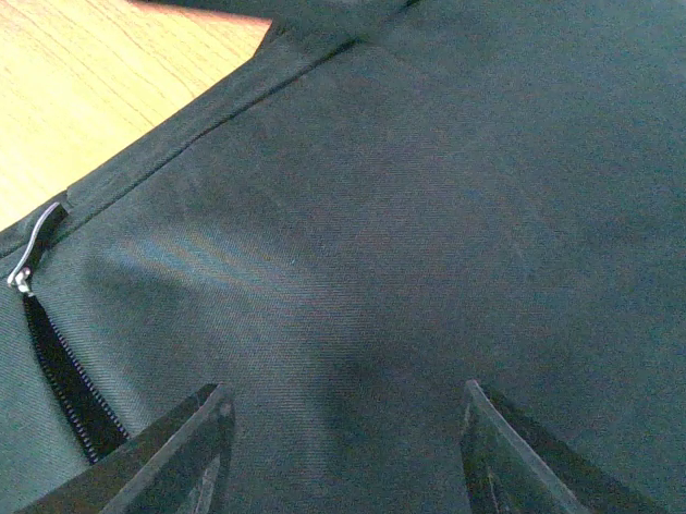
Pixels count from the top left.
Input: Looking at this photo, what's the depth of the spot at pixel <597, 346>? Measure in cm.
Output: 13.9 centimetres
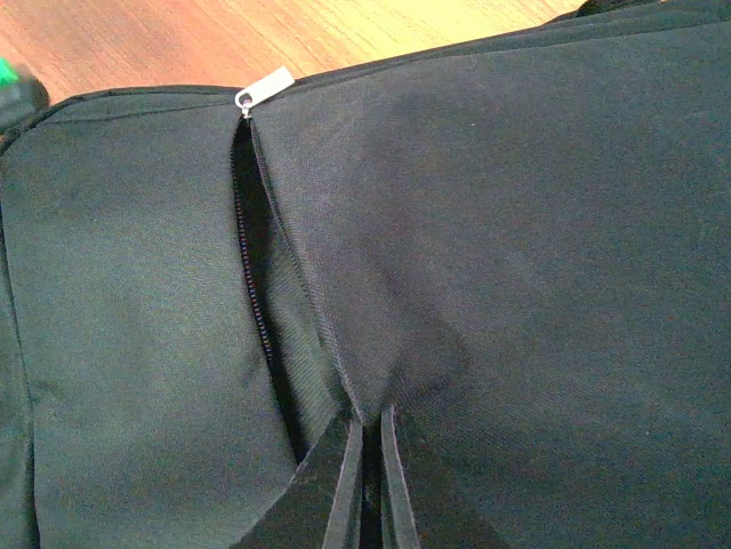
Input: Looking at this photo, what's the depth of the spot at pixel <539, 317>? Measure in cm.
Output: 15.9 centimetres
